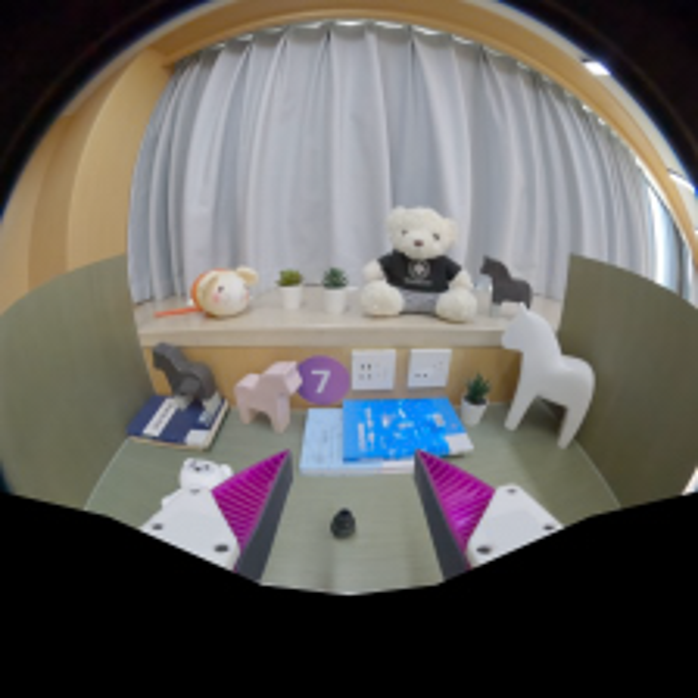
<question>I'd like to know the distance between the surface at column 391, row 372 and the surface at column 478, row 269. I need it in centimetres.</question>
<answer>Around 65.1 cm.</answer>
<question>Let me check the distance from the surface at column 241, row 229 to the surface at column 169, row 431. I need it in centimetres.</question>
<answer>Around 63.5 cm.</answer>
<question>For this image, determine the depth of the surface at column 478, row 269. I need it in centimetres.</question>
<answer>Around 92.5 cm.</answer>
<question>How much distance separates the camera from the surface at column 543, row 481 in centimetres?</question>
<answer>Around 35.5 cm.</answer>
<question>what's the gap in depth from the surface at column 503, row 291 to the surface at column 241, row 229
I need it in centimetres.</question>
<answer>Around 19.7 cm.</answer>
